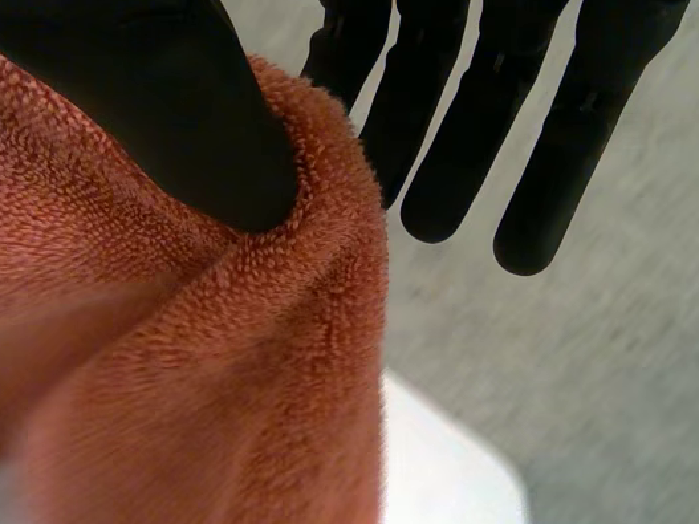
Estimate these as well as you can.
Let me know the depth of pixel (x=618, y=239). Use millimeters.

571

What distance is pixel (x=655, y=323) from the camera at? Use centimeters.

58.5

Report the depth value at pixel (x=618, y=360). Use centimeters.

60.6

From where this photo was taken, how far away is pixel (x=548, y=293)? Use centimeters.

60.5

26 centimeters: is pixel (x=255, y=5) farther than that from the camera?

Yes

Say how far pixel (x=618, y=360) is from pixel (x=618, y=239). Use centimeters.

14.6

